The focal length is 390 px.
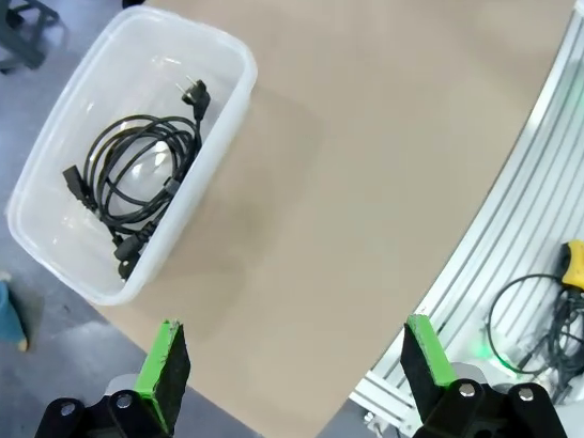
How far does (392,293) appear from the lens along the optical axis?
0.48 meters

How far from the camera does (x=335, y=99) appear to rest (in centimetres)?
50.5

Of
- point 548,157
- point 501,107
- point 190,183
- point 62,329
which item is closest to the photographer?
point 190,183

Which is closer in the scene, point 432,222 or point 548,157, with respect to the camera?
point 432,222

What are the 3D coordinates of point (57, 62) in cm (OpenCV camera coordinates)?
(-112.4, -75.6, 151.6)

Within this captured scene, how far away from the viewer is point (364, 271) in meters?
0.48

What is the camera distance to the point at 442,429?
7.9 centimetres

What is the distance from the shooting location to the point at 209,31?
0.40 metres

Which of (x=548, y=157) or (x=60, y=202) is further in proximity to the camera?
(x=548, y=157)

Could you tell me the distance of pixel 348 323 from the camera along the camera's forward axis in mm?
479

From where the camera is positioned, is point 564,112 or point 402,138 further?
point 564,112

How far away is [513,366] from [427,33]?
1.864 feet

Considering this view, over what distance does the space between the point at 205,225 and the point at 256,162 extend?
0.10m

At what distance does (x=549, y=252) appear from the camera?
2.019ft

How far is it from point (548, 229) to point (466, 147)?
29.5 cm

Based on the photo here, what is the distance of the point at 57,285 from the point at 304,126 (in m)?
1.43

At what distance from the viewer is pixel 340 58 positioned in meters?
0.51

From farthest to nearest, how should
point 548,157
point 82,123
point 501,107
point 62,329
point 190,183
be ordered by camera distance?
1. point 62,329
2. point 548,157
3. point 501,107
4. point 82,123
5. point 190,183

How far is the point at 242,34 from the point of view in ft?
1.71

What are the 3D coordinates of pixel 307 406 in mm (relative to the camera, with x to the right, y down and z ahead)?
(20, 247, 471)

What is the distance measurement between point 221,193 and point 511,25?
53.2cm

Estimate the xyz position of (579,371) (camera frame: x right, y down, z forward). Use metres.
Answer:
(0.561, 0.294, 0.566)

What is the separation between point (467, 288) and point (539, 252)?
0.17m
